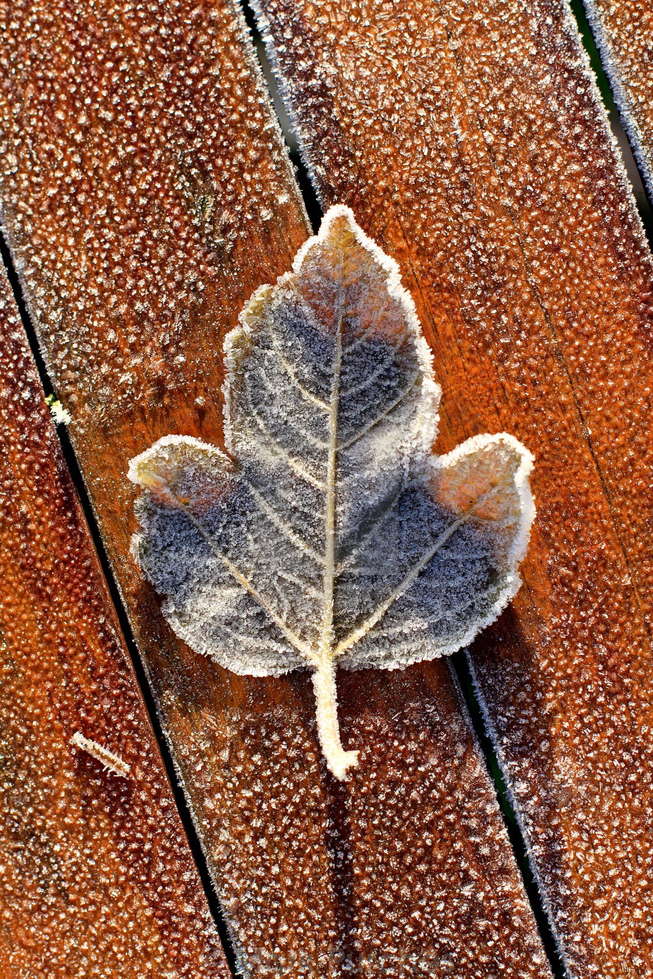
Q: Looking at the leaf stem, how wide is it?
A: 3 mm
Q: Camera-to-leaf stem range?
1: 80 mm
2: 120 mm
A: 2
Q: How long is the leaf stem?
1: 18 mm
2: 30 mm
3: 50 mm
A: 1
